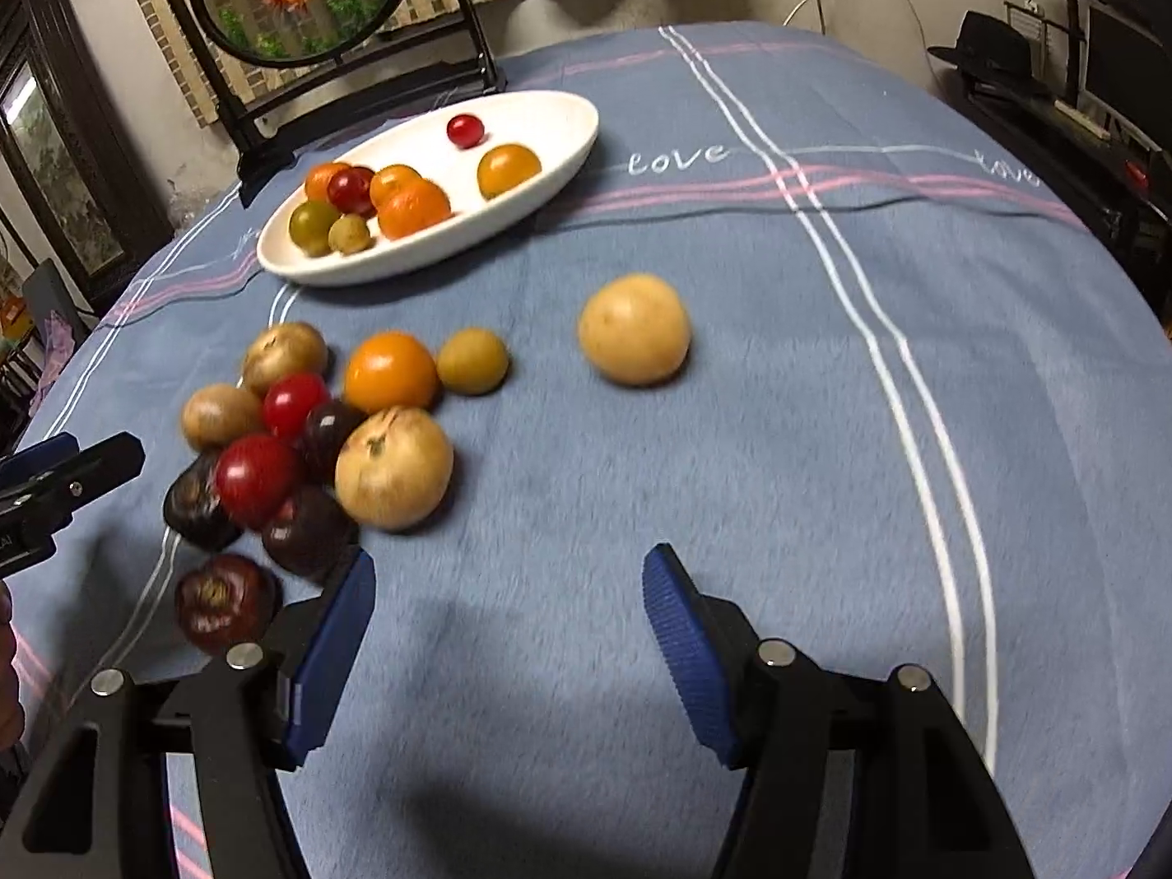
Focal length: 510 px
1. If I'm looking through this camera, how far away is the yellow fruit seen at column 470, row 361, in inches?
approx. 7.4 inches
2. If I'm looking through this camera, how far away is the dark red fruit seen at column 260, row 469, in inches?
approx. 6.4 inches
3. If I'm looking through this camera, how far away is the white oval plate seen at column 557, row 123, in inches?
approx. 12.9 inches
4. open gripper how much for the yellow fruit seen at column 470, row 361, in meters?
approx. 0.028 meters
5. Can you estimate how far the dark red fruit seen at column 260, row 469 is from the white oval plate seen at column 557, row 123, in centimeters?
approx. 31.5 centimeters
